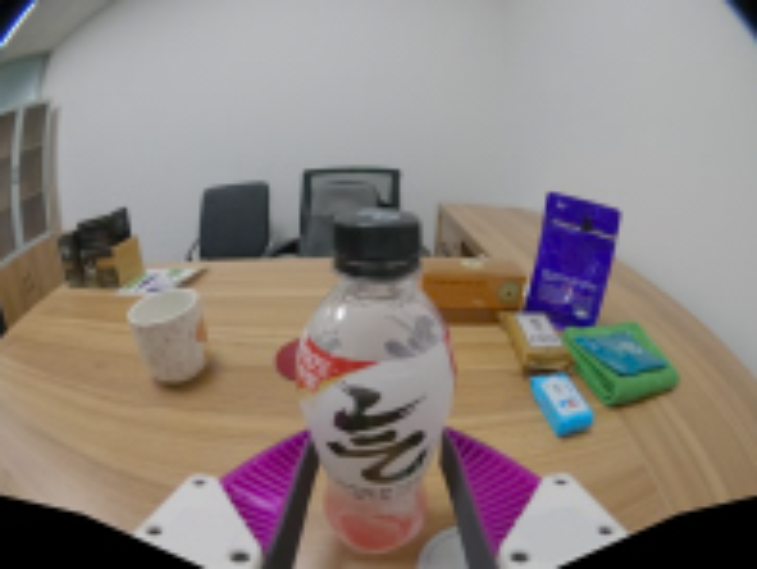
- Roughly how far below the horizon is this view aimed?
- 23°
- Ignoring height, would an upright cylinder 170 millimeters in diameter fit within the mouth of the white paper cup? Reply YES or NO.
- NO
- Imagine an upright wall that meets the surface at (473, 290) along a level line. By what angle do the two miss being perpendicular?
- 87°
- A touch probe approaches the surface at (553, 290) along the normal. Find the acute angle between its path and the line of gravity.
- 74°
